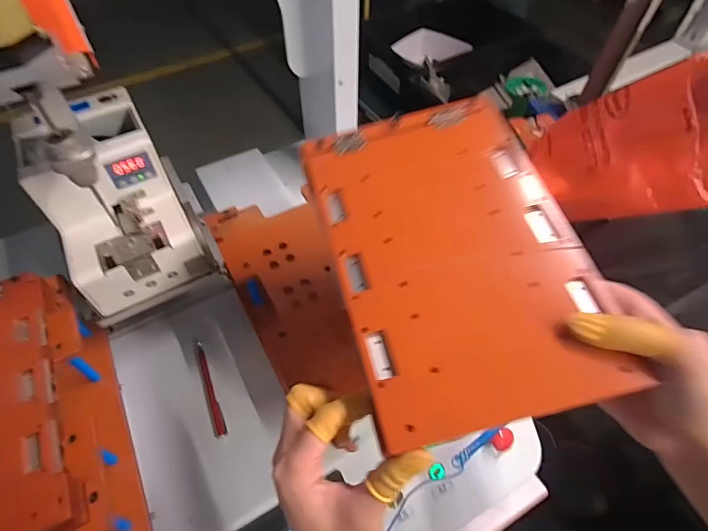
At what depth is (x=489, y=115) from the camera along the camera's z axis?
34.5cm

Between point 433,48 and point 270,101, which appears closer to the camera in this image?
point 270,101

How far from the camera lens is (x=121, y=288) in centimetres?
43.8

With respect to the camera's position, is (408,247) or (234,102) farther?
(234,102)

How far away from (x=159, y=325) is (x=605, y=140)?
2.130ft

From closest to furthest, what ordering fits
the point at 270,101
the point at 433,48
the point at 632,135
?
1. the point at 632,135
2. the point at 270,101
3. the point at 433,48

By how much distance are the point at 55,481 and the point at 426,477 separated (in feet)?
1.271

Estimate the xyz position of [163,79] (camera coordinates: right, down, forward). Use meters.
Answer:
(-0.355, -0.344, 0.747)

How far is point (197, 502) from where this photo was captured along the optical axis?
1.418 ft

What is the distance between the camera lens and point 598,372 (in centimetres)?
25.2

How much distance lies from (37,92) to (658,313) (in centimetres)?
44.9

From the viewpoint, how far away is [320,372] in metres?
0.379

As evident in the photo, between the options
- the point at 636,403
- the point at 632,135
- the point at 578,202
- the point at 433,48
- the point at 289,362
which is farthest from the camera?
the point at 433,48

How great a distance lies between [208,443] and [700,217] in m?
0.781

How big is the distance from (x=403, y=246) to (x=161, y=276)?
30.2 centimetres

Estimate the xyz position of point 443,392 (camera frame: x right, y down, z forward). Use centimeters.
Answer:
(5.3, 7.6, 25.2)

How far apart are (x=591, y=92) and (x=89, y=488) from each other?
2.948ft

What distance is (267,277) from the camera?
452 millimetres

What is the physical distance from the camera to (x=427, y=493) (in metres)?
0.507

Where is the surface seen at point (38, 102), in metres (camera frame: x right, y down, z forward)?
(-0.231, -0.119, 0.288)

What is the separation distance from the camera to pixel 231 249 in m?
0.473

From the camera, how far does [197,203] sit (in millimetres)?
709

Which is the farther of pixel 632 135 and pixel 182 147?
pixel 182 147
